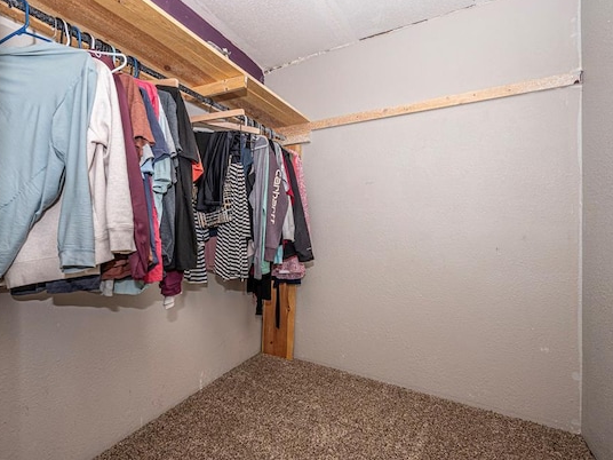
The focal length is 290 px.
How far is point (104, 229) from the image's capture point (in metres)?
0.81

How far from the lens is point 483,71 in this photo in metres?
1.71

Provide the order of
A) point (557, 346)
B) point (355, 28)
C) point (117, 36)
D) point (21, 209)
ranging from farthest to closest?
point (355, 28)
point (557, 346)
point (117, 36)
point (21, 209)

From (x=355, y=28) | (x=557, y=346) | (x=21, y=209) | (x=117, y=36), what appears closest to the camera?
(x=21, y=209)

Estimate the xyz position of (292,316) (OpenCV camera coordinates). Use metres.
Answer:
(-0.12, 0.69, 2.28)

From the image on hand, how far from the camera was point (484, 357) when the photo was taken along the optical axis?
171cm

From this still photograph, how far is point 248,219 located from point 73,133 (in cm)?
86

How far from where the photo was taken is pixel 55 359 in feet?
3.61

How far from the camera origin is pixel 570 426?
60.4 inches

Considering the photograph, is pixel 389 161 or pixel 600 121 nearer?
pixel 600 121

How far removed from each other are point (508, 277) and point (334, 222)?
1084 millimetres

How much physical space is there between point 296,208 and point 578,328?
63.3 inches

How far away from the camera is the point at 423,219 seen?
1852 mm

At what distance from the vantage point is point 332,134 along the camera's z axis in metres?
2.12

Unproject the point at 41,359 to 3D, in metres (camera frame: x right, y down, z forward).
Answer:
(-1.02, 0.50, 1.06)

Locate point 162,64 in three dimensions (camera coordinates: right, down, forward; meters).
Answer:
(-0.75, -0.86, 1.45)

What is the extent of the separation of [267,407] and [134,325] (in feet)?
2.85

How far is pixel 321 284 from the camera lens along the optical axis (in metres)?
2.18

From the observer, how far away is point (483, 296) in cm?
171

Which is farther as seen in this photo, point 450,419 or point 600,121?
point 450,419

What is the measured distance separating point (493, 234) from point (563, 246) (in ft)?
0.99

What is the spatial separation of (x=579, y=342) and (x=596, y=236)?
0.56 m

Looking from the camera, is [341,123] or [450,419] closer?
[450,419]
